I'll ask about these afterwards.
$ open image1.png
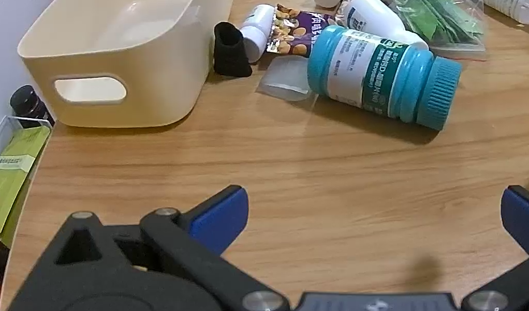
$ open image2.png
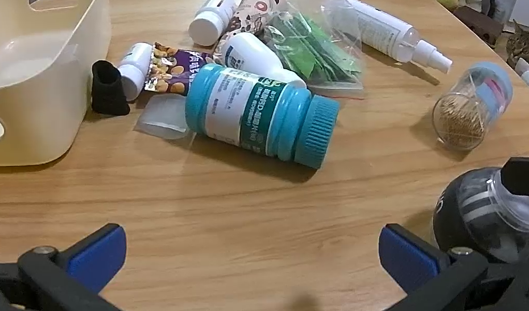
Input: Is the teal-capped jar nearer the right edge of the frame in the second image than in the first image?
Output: no
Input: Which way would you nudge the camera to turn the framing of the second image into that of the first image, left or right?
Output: left
